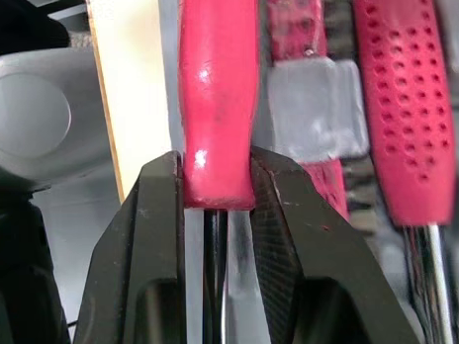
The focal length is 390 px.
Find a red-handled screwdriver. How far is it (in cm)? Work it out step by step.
Location: (217, 61)
Edges: (184, 130), (250, 130)
Span in the image = 250 − 184 = 66 px
True span ≈ 1.5 cm
Depth = focal length × true span / span in the image = 390 × 1.5 / 66 = 8.9 cm
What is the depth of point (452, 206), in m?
0.109
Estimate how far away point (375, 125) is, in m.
0.113
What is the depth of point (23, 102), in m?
0.233
